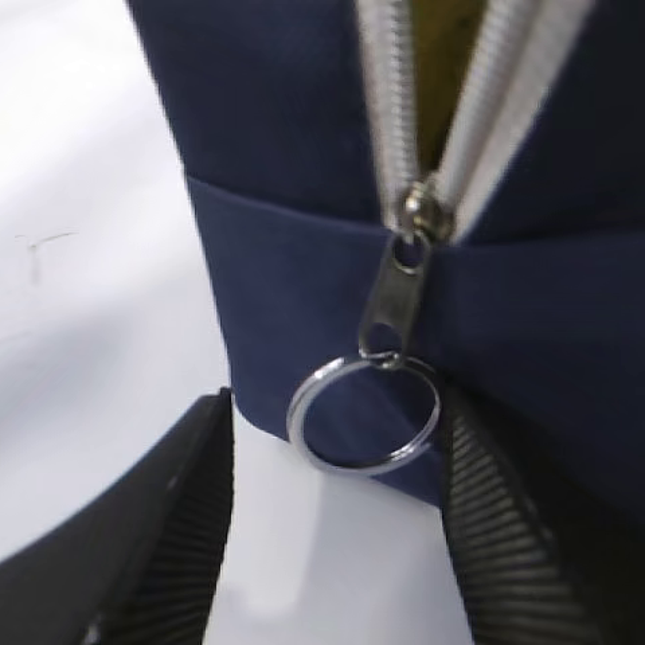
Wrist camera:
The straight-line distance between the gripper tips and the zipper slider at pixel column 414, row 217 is 5 cm.
